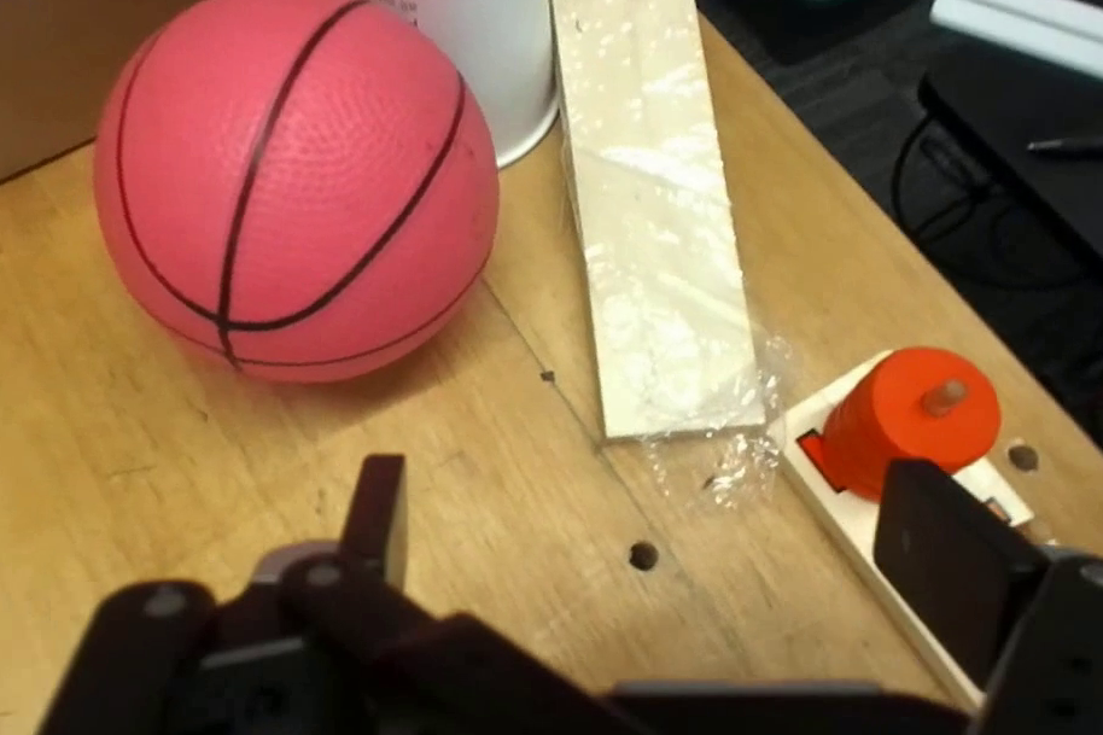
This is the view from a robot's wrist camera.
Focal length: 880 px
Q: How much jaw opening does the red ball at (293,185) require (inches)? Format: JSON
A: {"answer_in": 4.4}
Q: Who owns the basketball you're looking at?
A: I can't tell who owns it from what I see.
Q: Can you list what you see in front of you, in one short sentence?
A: I see a pink ball, a white cylindrical container, a plastic-wrapped board, orange-red discs on a peg, a wooden table, and a pen and cables in the background.
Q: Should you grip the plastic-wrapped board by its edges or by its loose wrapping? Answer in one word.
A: Edges
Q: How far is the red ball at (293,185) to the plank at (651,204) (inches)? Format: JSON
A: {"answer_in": 5.6}
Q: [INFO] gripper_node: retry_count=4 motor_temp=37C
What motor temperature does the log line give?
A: 37C
